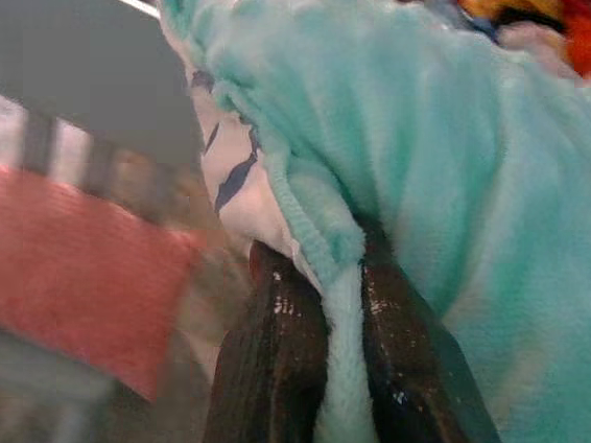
**What is the depth value of the point at column 207, row 8? A rough figure will do. Say it as you would aloud.**
Five inches.

**For the point at column 589, row 120 and the point at column 324, row 206, how much farther from the camera is the first? A rough figure will do. Say it as you would aloud.**
Two inches.

**Compute the depth of the point at column 338, row 132 in camera coordinates. A rough figure will do. Say it as you would aloud.**
Four inches.

**Is the point at column 364, row 257 set back farther from the camera than the point at column 126, row 320?**
No.

